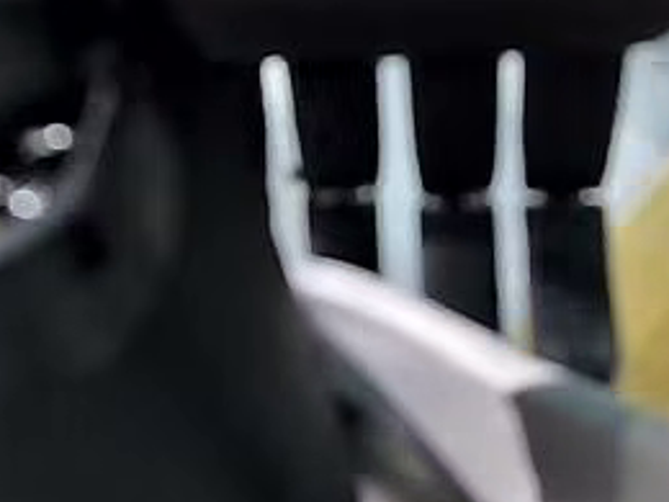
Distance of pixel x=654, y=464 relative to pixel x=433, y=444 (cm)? 2.9 centimeters
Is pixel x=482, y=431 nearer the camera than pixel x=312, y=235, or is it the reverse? Pixel x=482, y=431
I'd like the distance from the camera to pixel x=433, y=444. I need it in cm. 10.1 centimeters
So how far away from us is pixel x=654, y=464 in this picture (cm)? 8.1 centimeters
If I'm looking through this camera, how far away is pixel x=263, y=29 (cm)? 6.3 centimeters
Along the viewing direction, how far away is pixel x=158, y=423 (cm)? 6.4 centimeters
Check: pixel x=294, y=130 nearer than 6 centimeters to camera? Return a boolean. False
